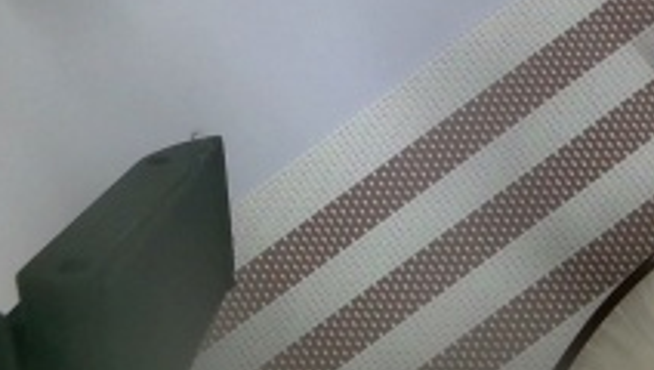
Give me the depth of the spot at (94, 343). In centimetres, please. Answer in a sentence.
The range from the camera to the spot at (94, 343) is 6.9 cm.
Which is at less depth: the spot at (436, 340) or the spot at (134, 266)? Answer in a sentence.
Measured from the camera, the closer of the spot at (436, 340) and the spot at (134, 266) is the spot at (134, 266).
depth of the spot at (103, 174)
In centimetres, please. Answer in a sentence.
The spot at (103, 174) sits 18.4 cm from the camera.
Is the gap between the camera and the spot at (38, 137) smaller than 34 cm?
yep
